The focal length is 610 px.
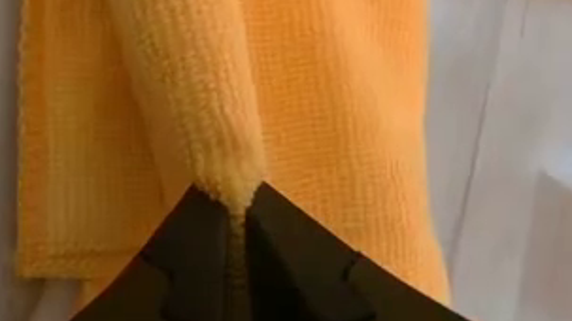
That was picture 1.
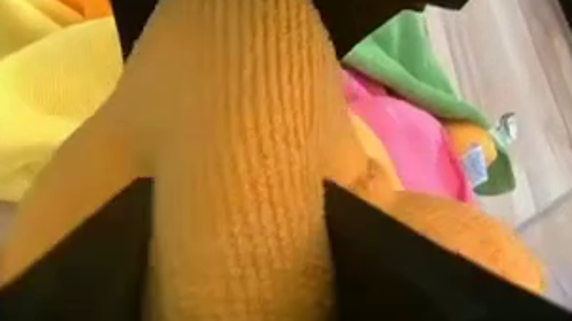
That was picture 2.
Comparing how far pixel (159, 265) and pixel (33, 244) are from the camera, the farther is pixel (33, 244).
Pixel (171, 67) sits 10.7 centimeters from the camera.
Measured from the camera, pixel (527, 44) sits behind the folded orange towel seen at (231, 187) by 52.7 centimeters.
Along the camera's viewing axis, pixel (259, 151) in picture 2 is 9.6 centimeters out.
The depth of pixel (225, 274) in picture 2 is 8.9 centimeters.
